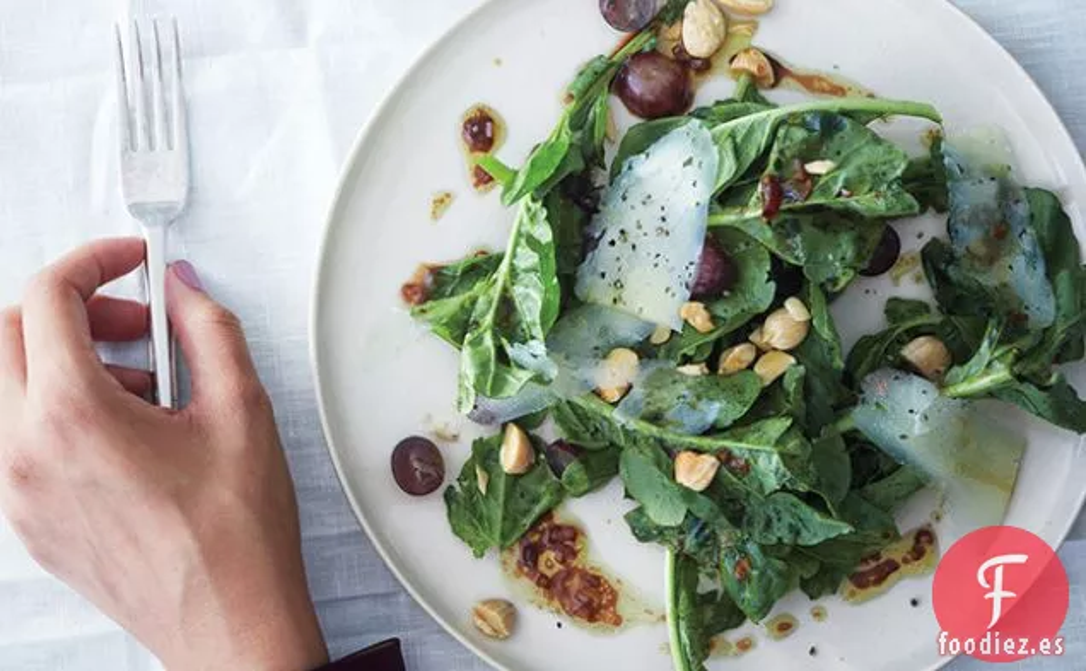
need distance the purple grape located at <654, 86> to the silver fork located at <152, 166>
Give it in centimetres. 17.2 centimetres
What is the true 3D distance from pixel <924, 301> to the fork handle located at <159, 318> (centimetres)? 26.0 centimetres
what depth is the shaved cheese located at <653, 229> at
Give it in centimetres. 65.6 centimetres
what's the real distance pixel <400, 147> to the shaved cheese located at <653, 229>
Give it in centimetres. 9.3 centimetres
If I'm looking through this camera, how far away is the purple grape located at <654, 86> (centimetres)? 67.5 centimetres
